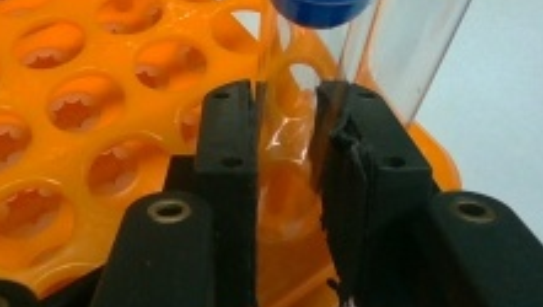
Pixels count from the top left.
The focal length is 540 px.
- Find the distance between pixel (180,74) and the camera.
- 5.1 inches
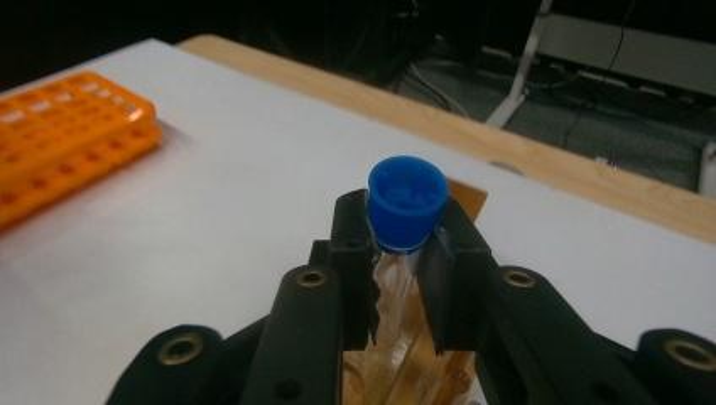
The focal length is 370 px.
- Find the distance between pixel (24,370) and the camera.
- 8.6 inches
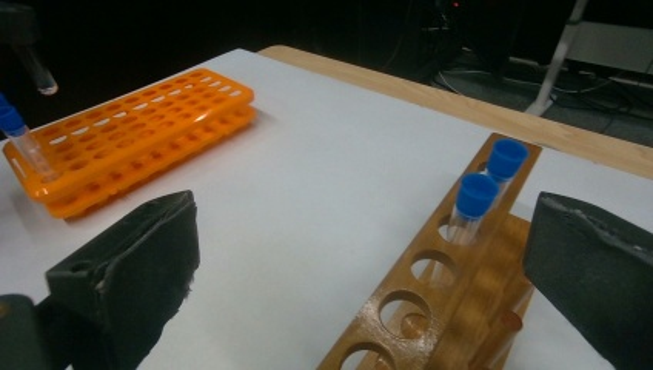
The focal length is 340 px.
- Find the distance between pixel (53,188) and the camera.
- 11.5 inches
